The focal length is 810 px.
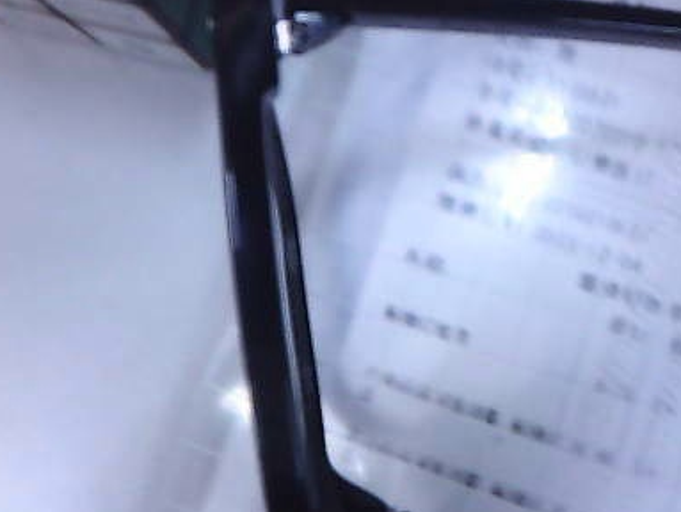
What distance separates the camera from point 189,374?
147mm

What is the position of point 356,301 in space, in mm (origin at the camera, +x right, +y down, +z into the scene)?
(3, 8, 137)

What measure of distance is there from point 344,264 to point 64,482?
63 mm

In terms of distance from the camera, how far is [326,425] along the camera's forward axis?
136 millimetres

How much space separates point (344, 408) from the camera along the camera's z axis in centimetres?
13.6

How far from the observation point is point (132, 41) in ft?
0.448

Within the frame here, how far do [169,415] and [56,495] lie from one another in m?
0.024

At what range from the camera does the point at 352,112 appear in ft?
0.458

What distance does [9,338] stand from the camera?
0.150 m

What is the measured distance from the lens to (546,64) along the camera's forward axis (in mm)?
134

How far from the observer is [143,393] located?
148 mm

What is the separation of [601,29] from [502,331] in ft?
0.174

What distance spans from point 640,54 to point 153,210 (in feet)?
0.292

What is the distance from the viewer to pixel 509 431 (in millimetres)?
132

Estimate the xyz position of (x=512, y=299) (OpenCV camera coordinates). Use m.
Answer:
(0.029, 0.007, 0.133)

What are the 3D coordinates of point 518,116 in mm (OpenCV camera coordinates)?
(30, -24, 134)

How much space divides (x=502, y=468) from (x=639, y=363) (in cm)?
2.8

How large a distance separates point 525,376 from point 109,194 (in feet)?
0.261
